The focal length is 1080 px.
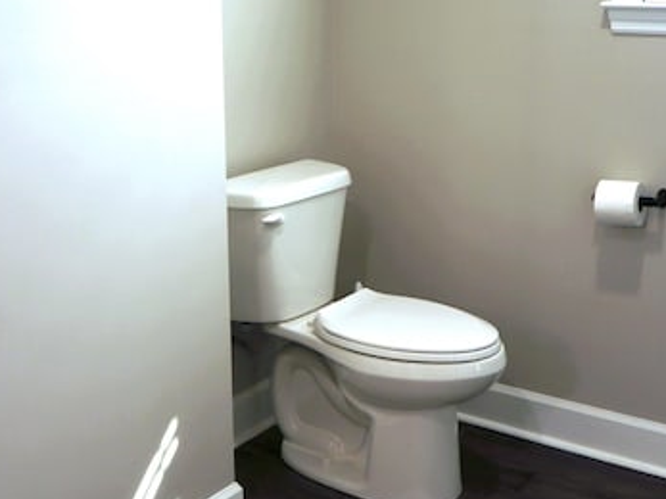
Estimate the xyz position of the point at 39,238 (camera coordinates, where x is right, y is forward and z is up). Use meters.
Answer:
(-0.53, 1.93, 0.02)

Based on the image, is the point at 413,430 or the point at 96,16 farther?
the point at 413,430

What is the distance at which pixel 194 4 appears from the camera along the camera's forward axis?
217 centimetres

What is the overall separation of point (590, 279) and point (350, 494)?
0.84m

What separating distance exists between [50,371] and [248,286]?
778 millimetres

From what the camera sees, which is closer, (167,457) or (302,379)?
(167,457)

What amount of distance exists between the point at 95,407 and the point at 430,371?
80 centimetres

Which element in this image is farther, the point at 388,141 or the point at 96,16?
the point at 388,141

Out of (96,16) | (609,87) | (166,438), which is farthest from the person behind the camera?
(609,87)

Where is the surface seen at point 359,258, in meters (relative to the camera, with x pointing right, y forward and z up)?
(0.08, 3.26, -0.03)

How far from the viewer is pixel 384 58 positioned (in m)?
3.07

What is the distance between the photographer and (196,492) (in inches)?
95.9

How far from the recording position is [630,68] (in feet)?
8.79

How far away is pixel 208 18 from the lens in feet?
7.24

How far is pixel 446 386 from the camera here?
8.28 feet

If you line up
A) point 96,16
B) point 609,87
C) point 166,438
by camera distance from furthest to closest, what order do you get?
point 609,87 > point 166,438 > point 96,16

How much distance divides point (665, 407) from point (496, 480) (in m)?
0.48

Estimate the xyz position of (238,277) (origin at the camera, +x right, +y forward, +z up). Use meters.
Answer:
(-0.23, 2.69, -0.07)

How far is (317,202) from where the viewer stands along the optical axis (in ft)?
9.03

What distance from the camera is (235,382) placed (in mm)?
2991

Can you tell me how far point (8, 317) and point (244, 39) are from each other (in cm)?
117

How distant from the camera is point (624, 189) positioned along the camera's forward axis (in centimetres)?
268

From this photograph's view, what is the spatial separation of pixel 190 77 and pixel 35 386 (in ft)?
2.26
